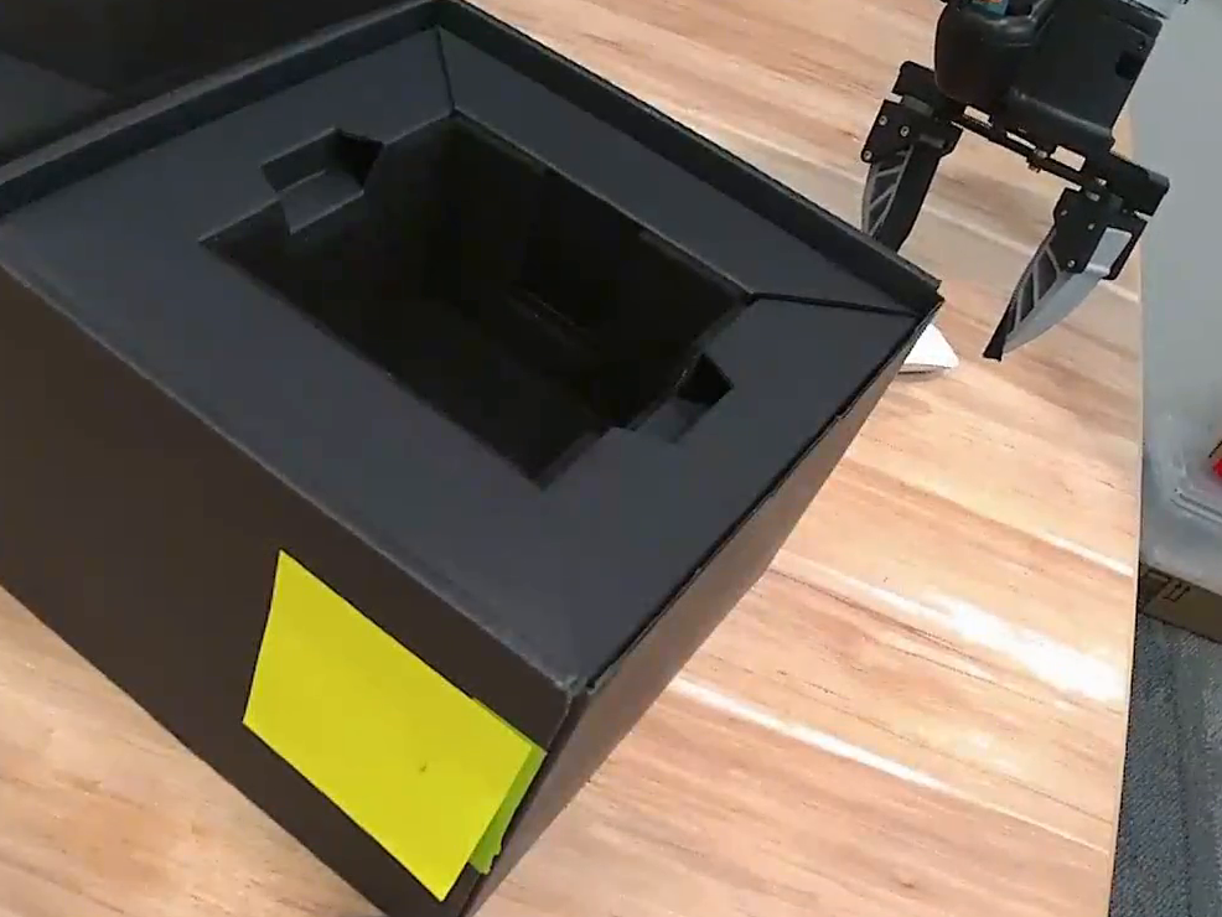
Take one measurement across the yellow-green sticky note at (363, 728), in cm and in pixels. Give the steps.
Actual size ≈ 8.3 cm
Edges: (259, 648), (502, 834)
Apparent size = sqrt((502 - 259)^2 + (834 - 648)^2) = 306 px
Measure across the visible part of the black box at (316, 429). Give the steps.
Actual size ≈ 26.6 cm
Edges: (109, 676), (608, 84)
Apparent size = sqrt((608 - 109)^2 + (676 - 84)^2) = 774 px
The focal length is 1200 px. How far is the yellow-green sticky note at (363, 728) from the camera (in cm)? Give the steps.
Distance = focal length * actual size / apparent size = 1200 * 8.3 / 306 = 32.5 cm
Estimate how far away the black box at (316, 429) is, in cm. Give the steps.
Distance = focal length * actual size / apparent size = 1200 * 26.6 / 774 = 41.2 cm
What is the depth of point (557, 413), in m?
0.436
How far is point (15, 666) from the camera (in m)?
0.404
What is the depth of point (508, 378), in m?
0.445
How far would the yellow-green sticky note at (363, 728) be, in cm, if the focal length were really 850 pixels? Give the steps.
Distance = focal length * actual size / apparent size = 850 * 8.3 / 306 = 23.1 cm
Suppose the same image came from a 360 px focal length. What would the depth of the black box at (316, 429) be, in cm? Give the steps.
Distance = focal length * actual size / apparent size = 360 * 26.6 / 774 = 12.4 cm
